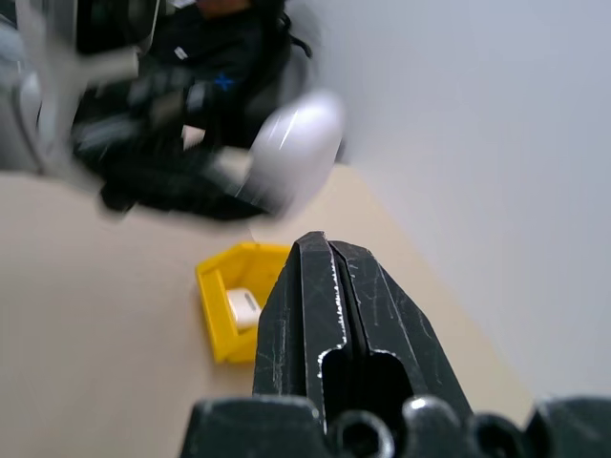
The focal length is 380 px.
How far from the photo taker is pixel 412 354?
0.060 meters

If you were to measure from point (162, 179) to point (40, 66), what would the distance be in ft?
0.213

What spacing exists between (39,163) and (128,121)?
0.275ft

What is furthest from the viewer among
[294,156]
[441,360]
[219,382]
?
[219,382]

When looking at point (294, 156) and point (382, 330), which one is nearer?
point (382, 330)

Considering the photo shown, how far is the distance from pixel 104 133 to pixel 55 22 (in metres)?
0.044

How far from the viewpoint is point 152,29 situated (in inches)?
7.04

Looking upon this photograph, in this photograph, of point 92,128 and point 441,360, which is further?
point 92,128

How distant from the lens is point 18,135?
0.203m

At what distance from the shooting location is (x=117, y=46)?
16.4 cm

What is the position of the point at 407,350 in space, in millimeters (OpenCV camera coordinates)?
(17, 20, 60)

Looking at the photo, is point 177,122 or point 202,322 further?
point 202,322

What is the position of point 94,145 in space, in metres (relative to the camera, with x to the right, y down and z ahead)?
(-0.089, -0.036, 0.162)

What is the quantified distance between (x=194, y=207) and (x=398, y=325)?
4.88 inches

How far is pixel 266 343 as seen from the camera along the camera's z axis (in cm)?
6.3

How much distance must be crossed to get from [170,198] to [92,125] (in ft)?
0.155

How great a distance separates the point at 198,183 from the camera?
16.6 centimetres

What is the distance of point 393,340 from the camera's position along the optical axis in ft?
0.201

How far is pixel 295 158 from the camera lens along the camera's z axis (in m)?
0.157

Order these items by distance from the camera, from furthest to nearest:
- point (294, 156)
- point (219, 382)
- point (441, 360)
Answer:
point (219, 382), point (294, 156), point (441, 360)

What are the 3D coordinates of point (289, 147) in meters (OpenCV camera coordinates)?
(-0.004, -0.034, 0.156)

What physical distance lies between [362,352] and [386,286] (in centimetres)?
1.5

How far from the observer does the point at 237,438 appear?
0.044m
